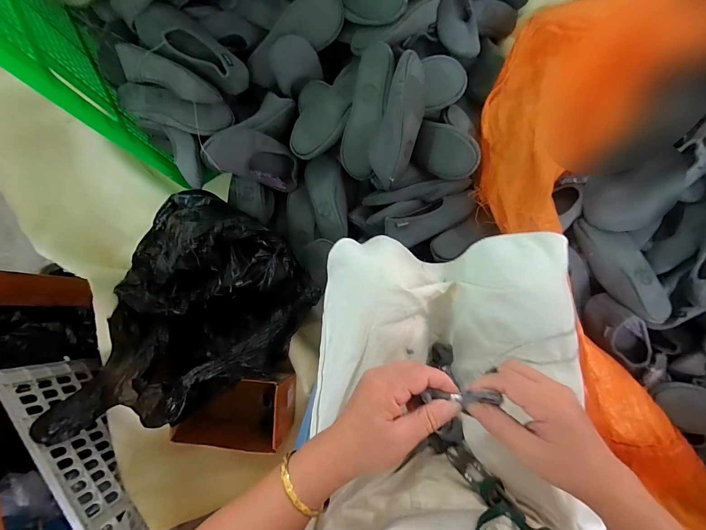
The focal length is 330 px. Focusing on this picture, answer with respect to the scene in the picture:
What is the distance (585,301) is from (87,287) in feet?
3.399

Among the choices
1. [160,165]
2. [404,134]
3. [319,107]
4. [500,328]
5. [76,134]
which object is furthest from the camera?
[76,134]

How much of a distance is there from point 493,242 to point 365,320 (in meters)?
0.209

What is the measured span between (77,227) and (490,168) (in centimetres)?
102.7

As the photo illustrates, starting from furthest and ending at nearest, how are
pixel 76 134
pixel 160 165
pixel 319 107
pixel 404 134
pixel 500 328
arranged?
pixel 76 134, pixel 160 165, pixel 319 107, pixel 404 134, pixel 500 328

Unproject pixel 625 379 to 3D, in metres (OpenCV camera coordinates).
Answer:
(0.494, 0.208, 0.595)

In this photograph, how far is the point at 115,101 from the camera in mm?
712

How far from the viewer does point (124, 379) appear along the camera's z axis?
0.656 m

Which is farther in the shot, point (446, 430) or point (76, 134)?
point (76, 134)

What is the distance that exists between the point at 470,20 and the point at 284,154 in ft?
1.736

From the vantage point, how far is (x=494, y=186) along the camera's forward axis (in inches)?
26.46

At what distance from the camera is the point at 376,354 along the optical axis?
0.391 meters

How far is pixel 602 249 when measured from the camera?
2.213 feet

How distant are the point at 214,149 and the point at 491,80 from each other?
641 millimetres

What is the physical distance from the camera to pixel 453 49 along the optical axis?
750mm

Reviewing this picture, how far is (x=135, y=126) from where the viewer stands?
2.397ft

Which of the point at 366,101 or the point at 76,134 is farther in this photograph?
the point at 76,134

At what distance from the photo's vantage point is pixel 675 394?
66.3cm

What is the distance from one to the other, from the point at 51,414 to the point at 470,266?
2.569ft

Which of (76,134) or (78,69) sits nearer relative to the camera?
(78,69)

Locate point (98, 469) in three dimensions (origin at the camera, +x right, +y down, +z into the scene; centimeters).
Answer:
(-51.8, 41.6, 66.9)

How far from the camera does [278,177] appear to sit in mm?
788

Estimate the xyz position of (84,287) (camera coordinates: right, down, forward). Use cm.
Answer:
(-54.7, 4.7, 67.0)
